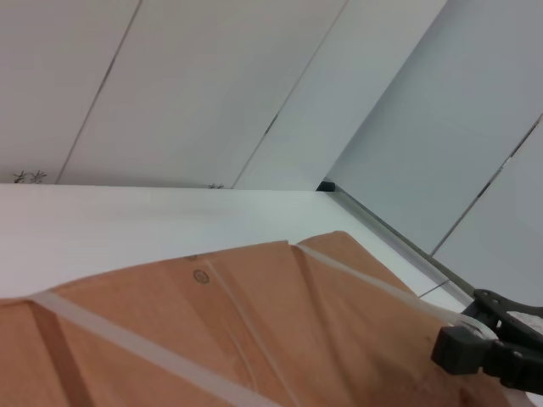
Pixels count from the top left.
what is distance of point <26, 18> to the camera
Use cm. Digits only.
49.6
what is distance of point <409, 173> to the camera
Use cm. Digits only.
106.4
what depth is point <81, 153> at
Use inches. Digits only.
24.7
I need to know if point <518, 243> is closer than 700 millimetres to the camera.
no
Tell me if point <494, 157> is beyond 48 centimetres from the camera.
yes
